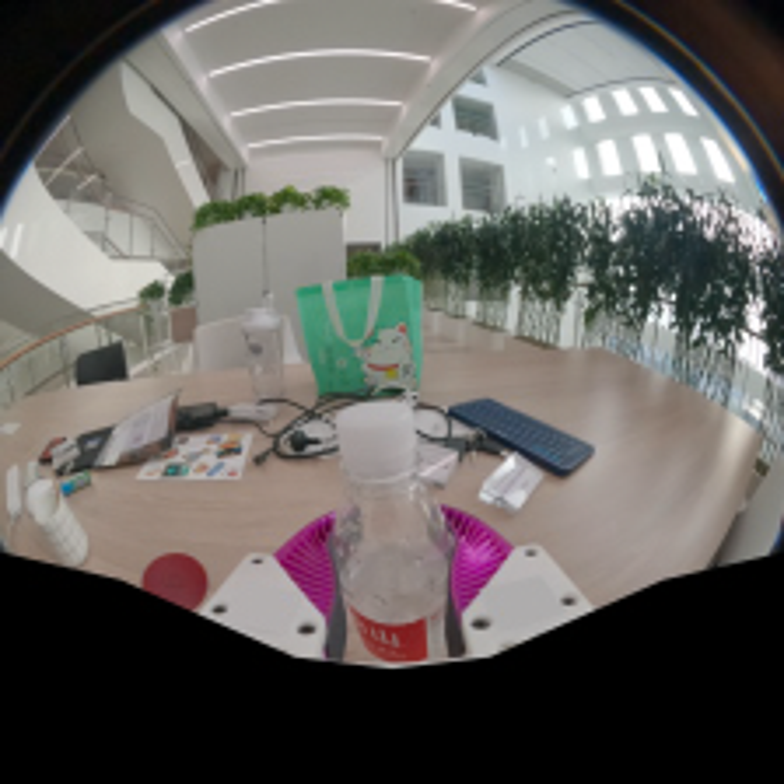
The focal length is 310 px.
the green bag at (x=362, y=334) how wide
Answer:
23.5 cm
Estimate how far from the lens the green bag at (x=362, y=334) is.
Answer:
60.5 cm
